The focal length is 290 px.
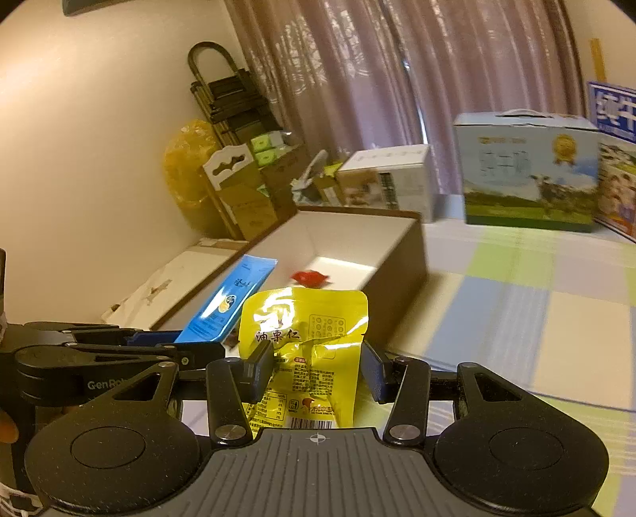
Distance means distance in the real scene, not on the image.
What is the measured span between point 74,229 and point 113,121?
61.6 cm

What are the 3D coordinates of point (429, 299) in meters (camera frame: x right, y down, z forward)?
(0.163, 0.038, 0.419)

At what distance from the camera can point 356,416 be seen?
0.31 meters

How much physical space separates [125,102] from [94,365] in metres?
1.75

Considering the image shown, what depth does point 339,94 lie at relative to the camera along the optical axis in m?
1.46

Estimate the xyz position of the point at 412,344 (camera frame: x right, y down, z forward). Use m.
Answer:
(0.122, 0.092, 0.368)

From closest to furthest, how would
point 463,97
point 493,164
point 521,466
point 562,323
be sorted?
point 521,466 < point 562,323 < point 493,164 < point 463,97

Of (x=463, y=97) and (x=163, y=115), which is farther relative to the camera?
(x=163, y=115)

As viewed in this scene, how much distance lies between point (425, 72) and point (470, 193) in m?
1.04

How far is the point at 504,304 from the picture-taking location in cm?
35.7

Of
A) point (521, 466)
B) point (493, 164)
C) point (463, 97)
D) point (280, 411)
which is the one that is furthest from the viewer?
point (463, 97)

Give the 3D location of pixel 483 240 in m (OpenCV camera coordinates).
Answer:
(0.299, -0.061, 0.479)

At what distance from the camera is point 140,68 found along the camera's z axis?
1.16m

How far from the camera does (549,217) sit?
419mm

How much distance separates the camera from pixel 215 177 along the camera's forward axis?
139.6 centimetres

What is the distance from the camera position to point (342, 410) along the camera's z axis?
5.34 inches

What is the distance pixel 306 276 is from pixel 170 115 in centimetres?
152.7

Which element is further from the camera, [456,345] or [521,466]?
[456,345]

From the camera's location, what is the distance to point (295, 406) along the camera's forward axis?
136 millimetres

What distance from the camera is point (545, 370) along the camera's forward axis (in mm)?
258

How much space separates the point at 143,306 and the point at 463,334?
145.5 cm

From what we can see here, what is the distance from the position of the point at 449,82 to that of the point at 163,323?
147.1 centimetres
